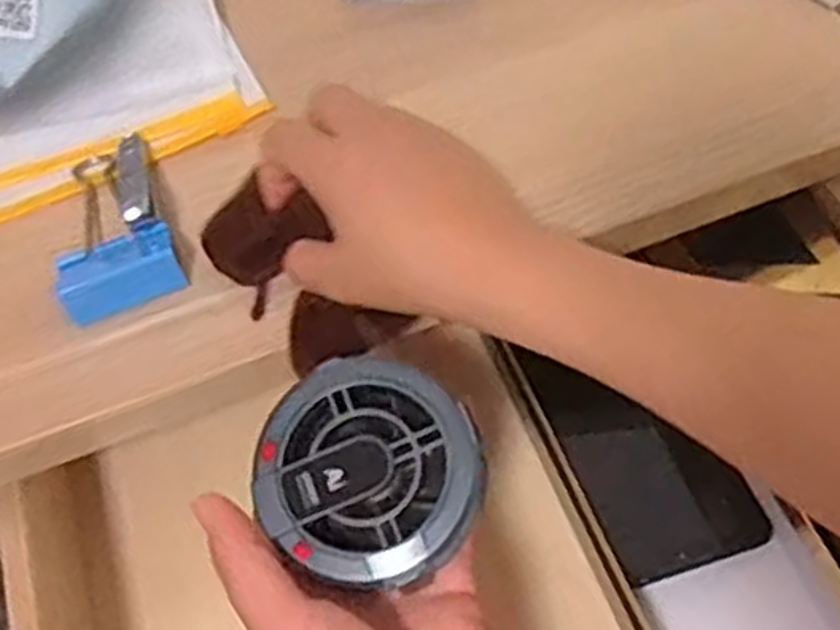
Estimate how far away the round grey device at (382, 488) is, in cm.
37.5
